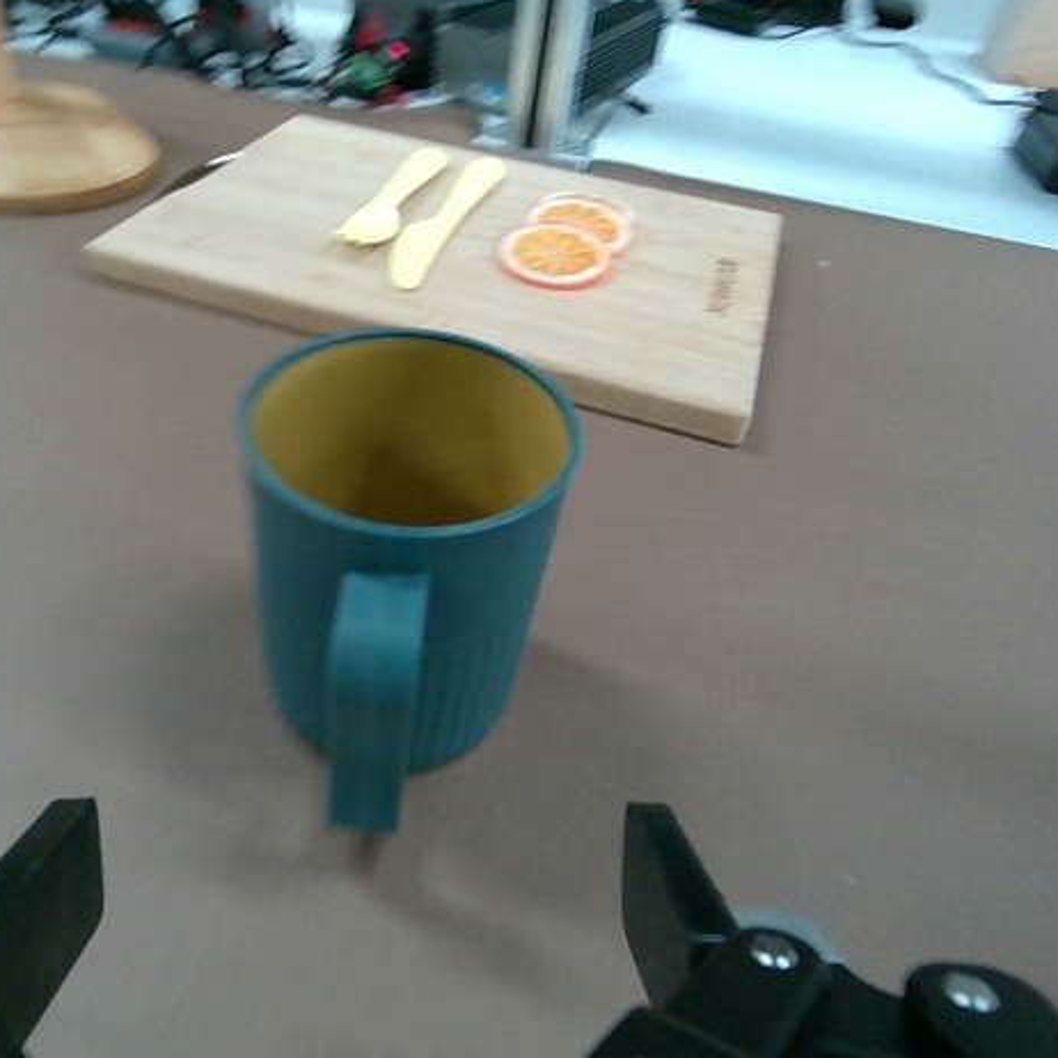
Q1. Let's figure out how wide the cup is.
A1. 7 cm

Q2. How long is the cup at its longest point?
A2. 12 cm

